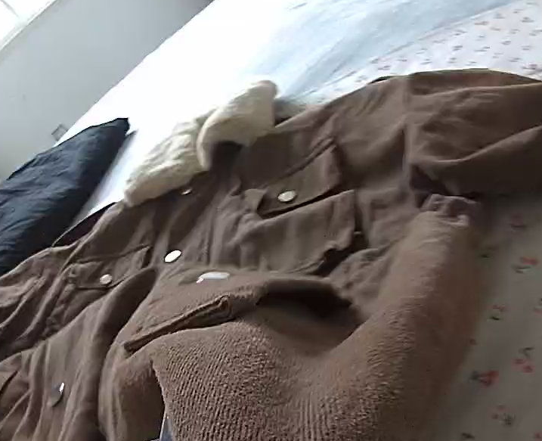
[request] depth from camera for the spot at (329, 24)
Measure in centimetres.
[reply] 85.1 centimetres
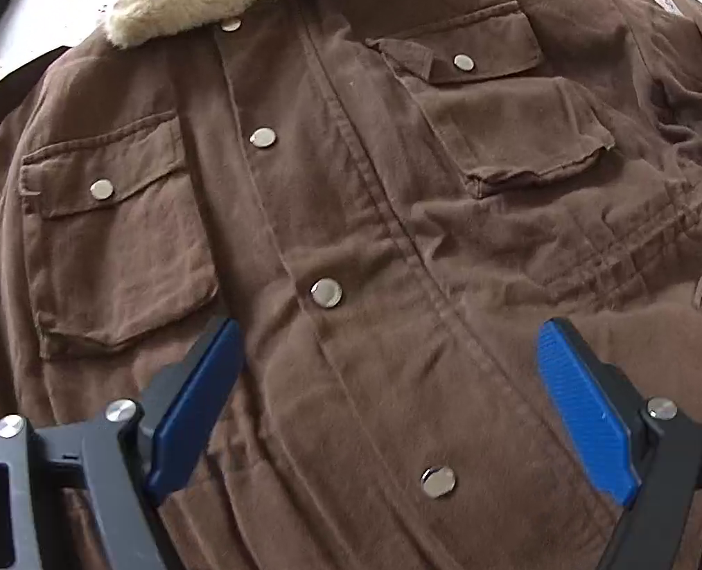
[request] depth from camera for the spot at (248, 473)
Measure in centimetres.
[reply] 19.6 centimetres
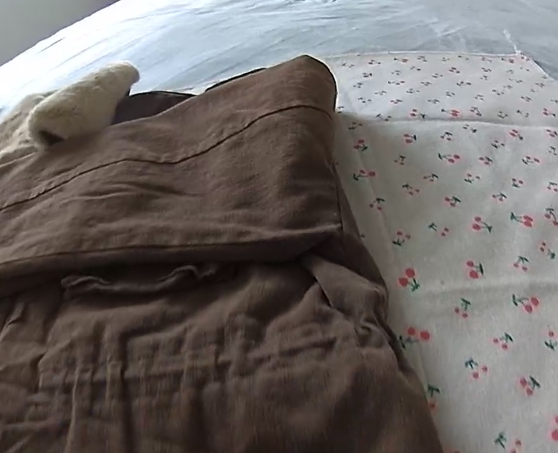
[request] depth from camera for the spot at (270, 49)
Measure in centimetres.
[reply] 63.3 centimetres
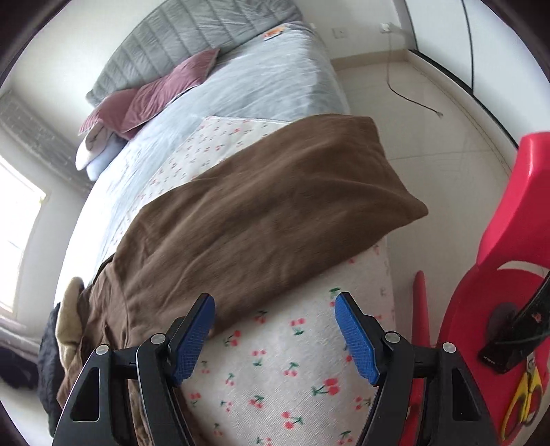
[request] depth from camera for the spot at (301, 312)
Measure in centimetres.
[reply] 14.8 centimetres
